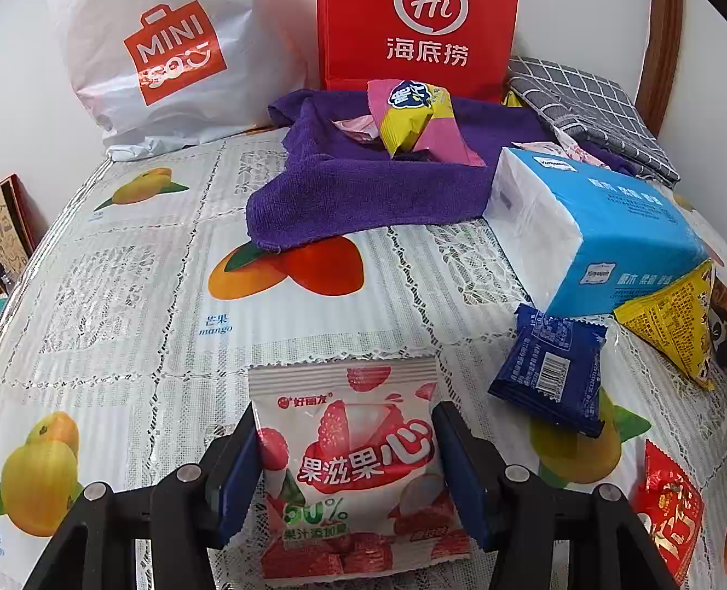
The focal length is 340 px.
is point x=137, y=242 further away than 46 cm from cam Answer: nope
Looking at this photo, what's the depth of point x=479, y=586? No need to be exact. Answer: Its depth is about 7 cm.
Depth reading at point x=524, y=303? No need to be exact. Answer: The depth is 15 cm.
